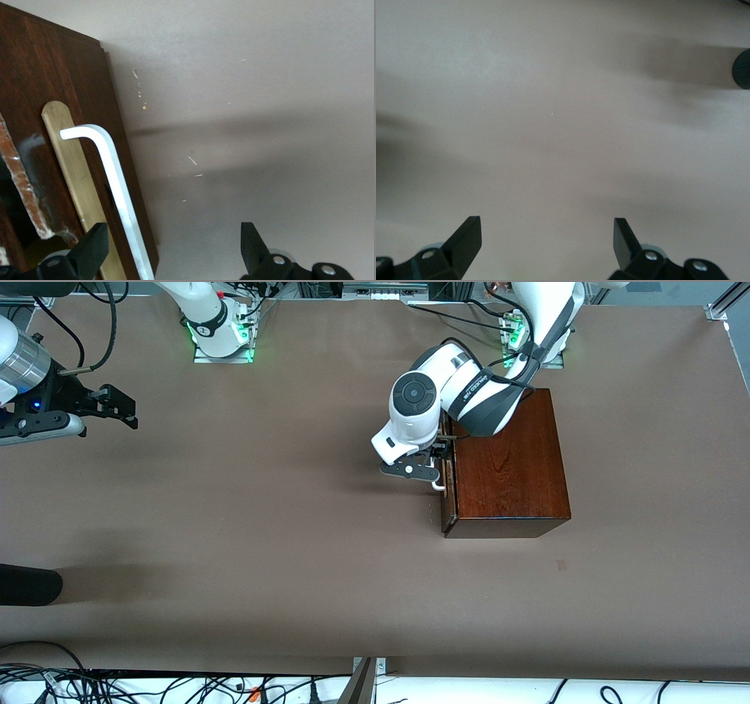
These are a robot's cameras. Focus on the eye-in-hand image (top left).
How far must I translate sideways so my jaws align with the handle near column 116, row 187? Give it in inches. Left: 1.8 inches
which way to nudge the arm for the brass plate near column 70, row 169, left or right Left
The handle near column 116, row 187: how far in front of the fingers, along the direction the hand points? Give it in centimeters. 1.0 centimeters
